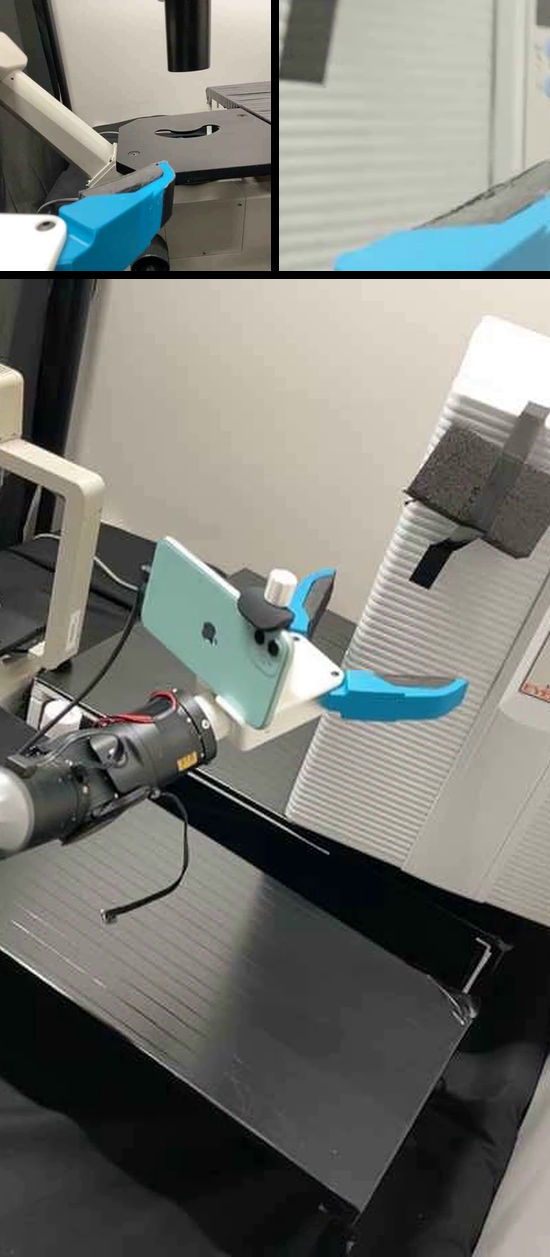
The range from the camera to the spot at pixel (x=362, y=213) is 19.7cm.
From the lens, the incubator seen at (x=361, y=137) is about 19.6cm away.
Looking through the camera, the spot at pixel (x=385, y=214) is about 20.1cm away.
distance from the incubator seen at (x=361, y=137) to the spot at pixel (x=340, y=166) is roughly 1.1cm
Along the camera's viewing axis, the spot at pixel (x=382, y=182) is 20.0cm out.
